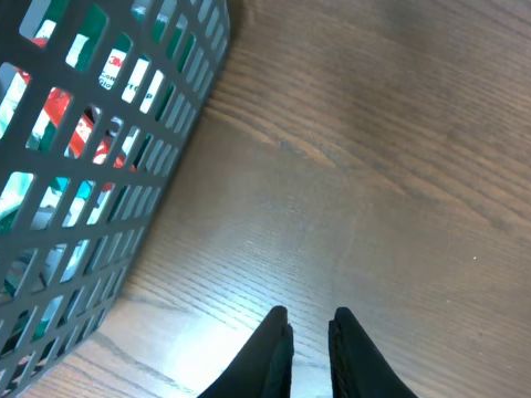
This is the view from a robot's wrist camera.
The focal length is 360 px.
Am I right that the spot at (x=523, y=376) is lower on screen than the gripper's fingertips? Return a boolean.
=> true
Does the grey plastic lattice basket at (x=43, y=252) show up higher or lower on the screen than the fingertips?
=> higher
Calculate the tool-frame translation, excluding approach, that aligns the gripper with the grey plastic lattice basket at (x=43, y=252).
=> 12.8 centimeters left, 2.8 centimeters down
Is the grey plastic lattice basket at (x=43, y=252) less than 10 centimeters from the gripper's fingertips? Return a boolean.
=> false
